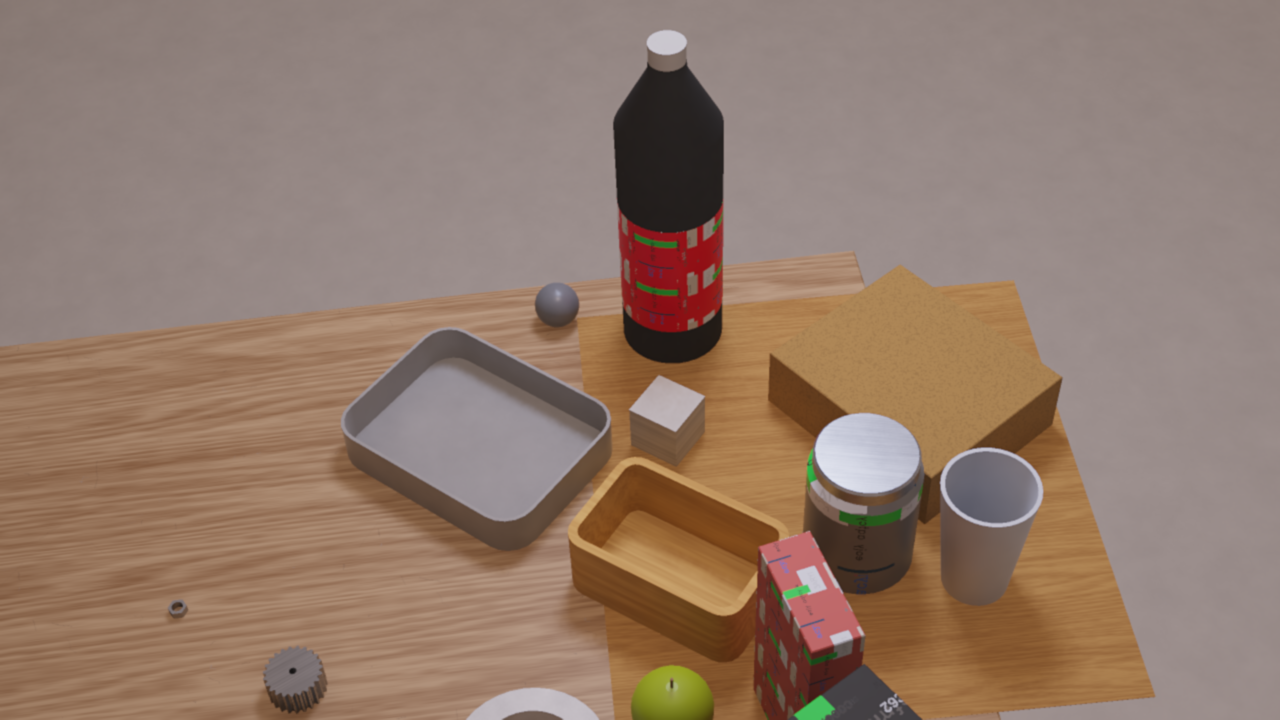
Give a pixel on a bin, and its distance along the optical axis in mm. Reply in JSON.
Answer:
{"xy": [675, 550], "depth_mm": 1378}

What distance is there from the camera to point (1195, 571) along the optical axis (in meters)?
2.225

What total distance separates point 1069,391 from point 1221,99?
2.386 ft

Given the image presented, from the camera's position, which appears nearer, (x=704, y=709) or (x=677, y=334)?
(x=704, y=709)

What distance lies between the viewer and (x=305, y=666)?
129.0 cm

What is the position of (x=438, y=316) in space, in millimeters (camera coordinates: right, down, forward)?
(-181, -39, 1566)

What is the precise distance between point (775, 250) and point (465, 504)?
4.445 feet

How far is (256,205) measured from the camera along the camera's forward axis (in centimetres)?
275.4

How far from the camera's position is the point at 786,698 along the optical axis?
120.1 cm

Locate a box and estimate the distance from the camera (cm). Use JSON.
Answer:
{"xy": [800, 628], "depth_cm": 111.8}

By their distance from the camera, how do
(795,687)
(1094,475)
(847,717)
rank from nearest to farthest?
(847,717) → (795,687) → (1094,475)

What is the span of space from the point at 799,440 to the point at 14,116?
194.5 centimetres

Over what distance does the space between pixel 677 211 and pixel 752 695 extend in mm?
383

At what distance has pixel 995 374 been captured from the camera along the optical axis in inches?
55.84

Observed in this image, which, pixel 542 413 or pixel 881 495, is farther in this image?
pixel 542 413

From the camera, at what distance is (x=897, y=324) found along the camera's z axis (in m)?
1.460

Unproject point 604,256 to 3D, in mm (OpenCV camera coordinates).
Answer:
(-54, -157, 2652)

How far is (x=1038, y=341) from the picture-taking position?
250.6 cm

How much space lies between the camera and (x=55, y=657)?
4.362 feet
